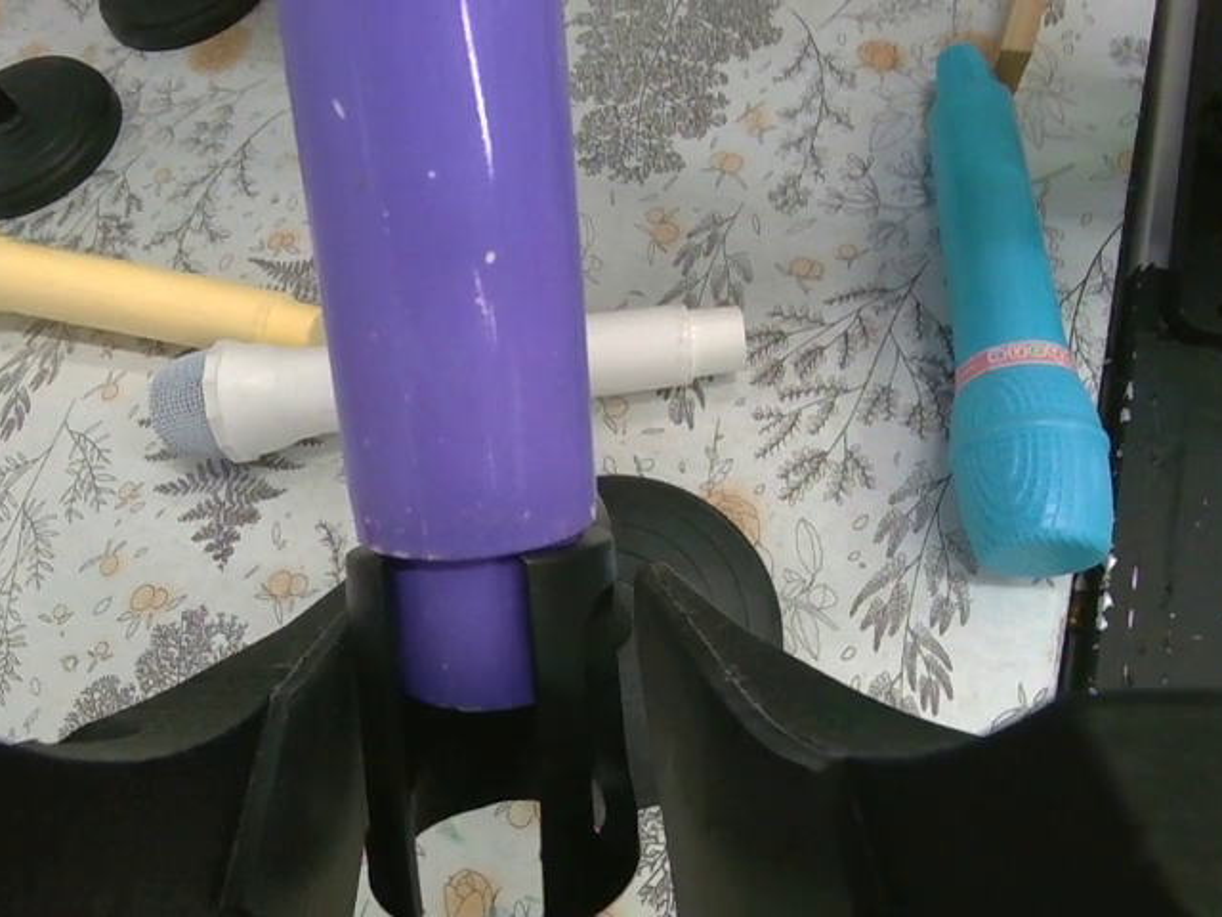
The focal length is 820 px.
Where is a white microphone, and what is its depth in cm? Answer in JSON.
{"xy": [243, 396], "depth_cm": 31.4}
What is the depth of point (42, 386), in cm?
39.0
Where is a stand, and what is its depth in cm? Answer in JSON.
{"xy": [23, 138], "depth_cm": 44.1}
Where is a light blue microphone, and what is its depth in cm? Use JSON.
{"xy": [1030, 447], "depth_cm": 24.8}
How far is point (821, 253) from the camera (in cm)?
34.3
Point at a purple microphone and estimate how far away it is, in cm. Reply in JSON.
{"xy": [428, 81], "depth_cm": 9.8}
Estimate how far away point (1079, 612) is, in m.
0.266
